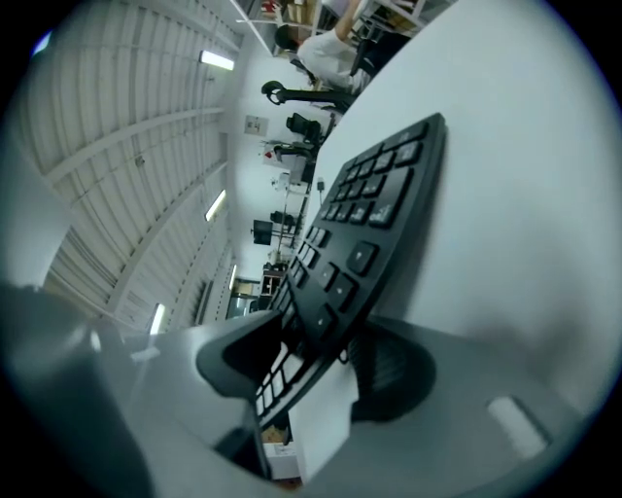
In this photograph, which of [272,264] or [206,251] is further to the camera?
[272,264]

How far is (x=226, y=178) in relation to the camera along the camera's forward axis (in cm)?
399.6

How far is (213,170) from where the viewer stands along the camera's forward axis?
315.6cm

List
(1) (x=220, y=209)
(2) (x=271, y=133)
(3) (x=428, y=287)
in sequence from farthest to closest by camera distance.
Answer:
(1) (x=220, y=209), (2) (x=271, y=133), (3) (x=428, y=287)

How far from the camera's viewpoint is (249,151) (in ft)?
11.194

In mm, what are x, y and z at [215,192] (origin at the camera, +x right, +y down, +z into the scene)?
(-2875, -1552, 3727)

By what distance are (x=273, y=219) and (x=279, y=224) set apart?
1.073 feet

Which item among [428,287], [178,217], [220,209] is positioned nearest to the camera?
[428,287]

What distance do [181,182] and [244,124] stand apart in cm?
208.7

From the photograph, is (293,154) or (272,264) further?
(272,264)

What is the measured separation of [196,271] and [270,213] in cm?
296.9

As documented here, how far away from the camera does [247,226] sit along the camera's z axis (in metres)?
5.355

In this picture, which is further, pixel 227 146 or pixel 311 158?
pixel 227 146

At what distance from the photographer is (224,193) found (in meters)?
3.632

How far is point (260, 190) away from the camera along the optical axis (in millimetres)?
4336

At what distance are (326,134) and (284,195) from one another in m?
2.170

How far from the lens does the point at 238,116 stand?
8.809 feet

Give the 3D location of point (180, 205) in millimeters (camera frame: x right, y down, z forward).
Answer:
(-2463, -727, 2136)

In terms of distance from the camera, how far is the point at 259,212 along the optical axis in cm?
494.2

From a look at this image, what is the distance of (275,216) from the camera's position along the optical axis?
503.1cm

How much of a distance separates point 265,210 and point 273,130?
2.560 meters

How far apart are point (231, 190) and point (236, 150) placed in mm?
1365

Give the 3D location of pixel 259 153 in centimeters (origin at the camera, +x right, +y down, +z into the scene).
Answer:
(-139.2, -239.9, 336.8)
